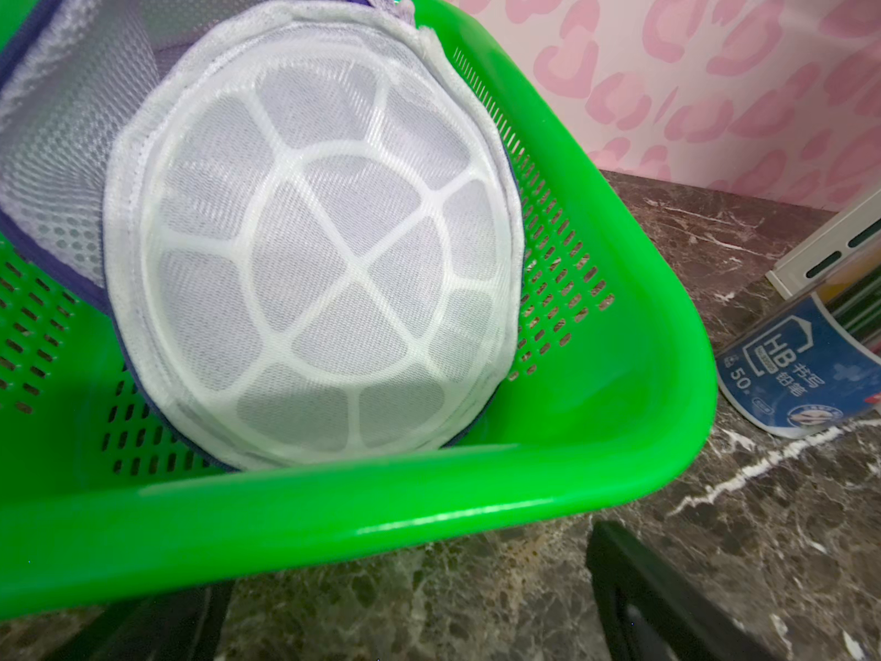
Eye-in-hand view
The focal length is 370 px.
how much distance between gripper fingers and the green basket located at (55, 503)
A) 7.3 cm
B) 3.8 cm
A)
